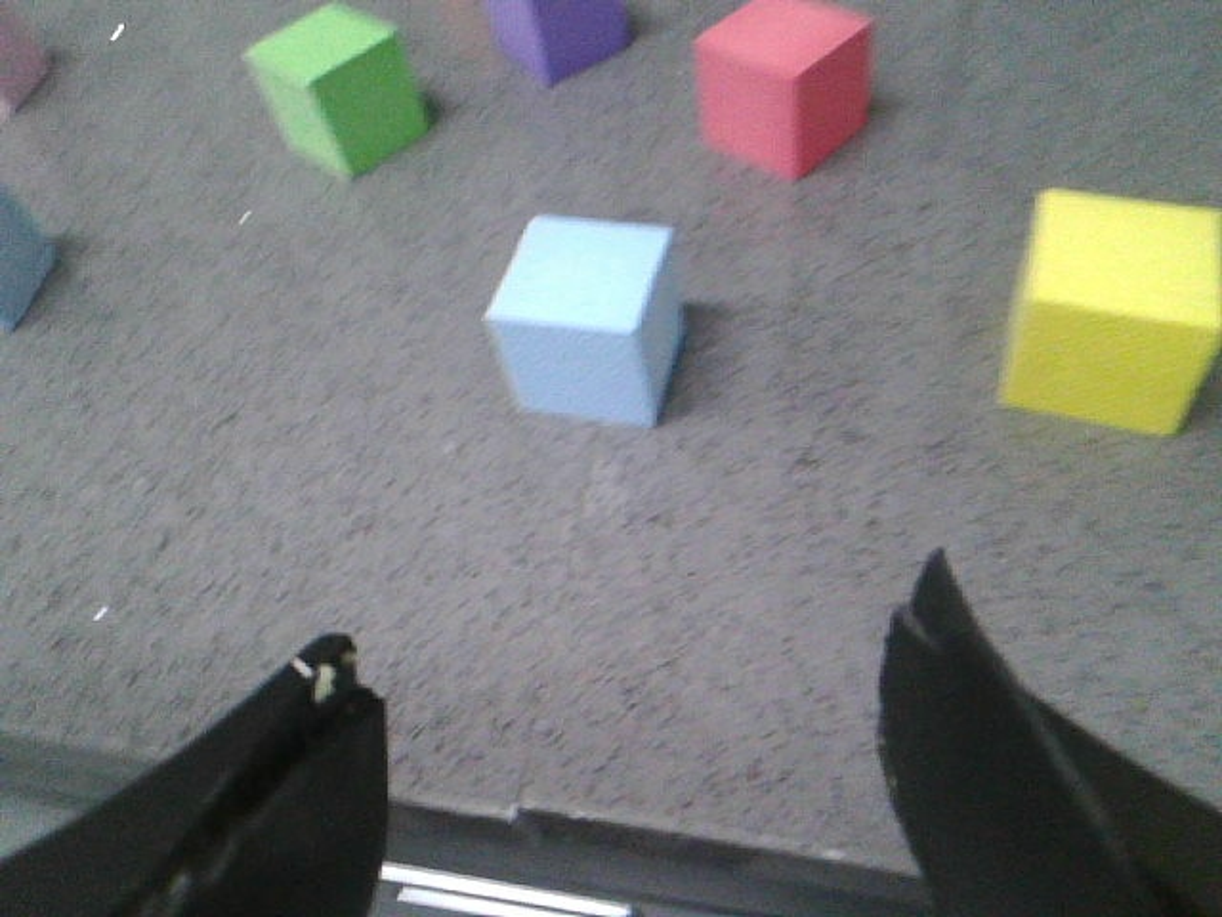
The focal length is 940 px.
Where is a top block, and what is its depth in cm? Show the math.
Position in the image: (783, 65)
Opposite edges: (697, 89), (869, 89)
Size in the image = 869 - 697 = 172 px
Actual size ~ 8.5 cm
Depth = focal length * actual size / size in the image = 940 * 8.5 / 172 = 46.5 cm
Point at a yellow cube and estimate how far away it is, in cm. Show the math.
Position in the image: (1117, 300)
Opposite edges: (1101, 424), (1136, 201)
Size in the image = sqrt((1136 - 1101)**2 + (424 - 201)**2) = 226 px
Actual size ~ 8.2 cm
Depth = focal length * actual size / size in the image = 940 * 8.2 / 226 = 34.1 cm
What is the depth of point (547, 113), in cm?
53.7
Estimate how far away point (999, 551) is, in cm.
33.3
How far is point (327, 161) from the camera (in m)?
0.52
